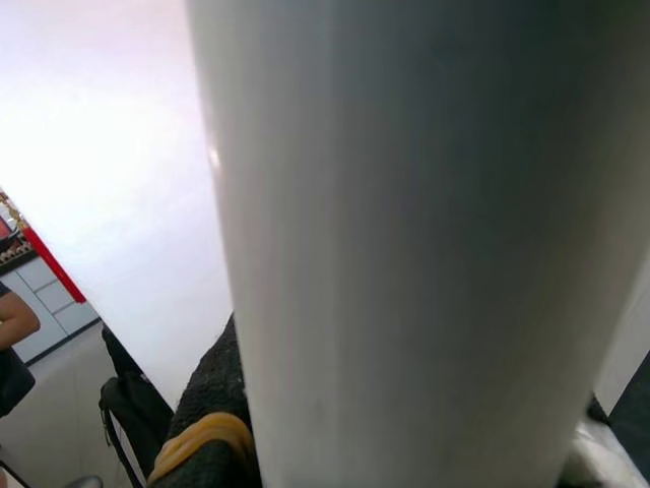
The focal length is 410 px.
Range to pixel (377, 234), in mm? 48 millimeters
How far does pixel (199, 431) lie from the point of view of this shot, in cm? 6.6 centimeters
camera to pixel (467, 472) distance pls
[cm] 6.5 centimeters
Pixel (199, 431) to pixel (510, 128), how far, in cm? 6.2 centimeters
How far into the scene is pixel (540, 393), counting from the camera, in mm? 61 millimeters
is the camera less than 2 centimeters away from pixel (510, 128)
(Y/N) N
